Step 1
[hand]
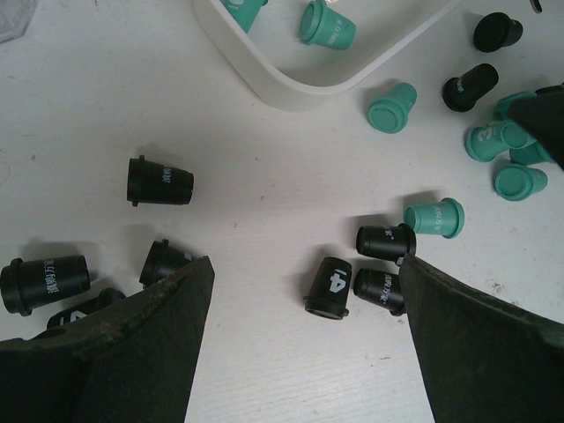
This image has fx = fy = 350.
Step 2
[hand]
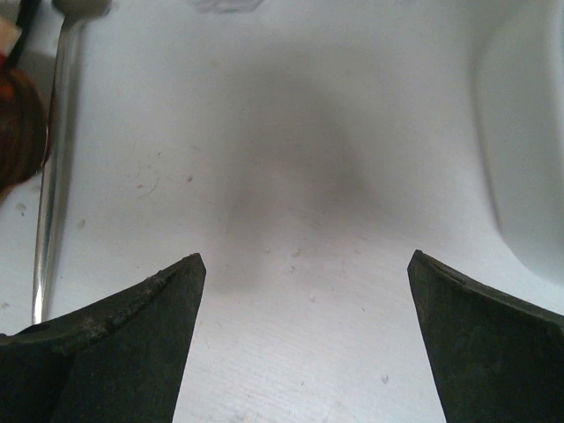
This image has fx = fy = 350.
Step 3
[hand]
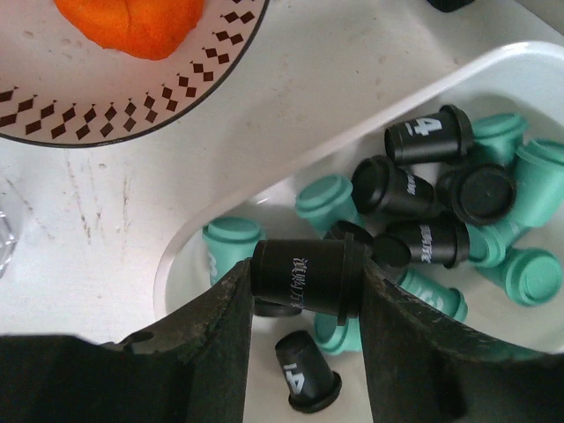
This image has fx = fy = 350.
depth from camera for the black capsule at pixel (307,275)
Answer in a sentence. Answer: In this image, the depth of the black capsule at pixel (307,275) is roughly 13.0 cm.
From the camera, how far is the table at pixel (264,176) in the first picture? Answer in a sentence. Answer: The photo places the table at pixel (264,176) in the first picture at a depth of 28.6 cm.
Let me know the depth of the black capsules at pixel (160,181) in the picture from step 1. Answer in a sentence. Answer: Looking through the camera, the black capsules at pixel (160,181) in the picture from step 1 is about 23.5 cm away.
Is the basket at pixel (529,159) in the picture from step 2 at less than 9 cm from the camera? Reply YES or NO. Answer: NO
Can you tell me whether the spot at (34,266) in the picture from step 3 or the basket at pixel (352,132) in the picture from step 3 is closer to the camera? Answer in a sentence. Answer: Comparing the spot at (34,266) in the picture from step 3 with the basket at pixel (352,132) in the picture from step 3, the nearer to the camera is the basket at pixel (352,132) in the picture from step 3.
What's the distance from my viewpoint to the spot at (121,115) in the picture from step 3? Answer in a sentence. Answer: In camera coordinates, the spot at (121,115) in the picture from step 3 has a depth of 17.8 cm.
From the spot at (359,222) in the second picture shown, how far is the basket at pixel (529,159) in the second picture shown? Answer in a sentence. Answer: A straight line from the spot at (359,222) in the second picture shown to the basket at pixel (529,159) in the second picture shown would be 7.8 cm long.
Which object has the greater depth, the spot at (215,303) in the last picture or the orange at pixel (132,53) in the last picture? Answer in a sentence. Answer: Seen from the camera, of the spot at (215,303) in the last picture and the orange at pixel (132,53) in the last picture the further one is the orange at pixel (132,53) in the last picture.
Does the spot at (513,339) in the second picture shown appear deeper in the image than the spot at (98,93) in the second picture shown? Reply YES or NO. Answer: NO
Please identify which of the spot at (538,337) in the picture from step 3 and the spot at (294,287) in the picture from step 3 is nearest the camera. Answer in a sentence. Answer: Looking at the spot at (538,337) in the picture from step 3 and the spot at (294,287) in the picture from step 3, what sits nearer the lens is the spot at (294,287) in the picture from step 3.
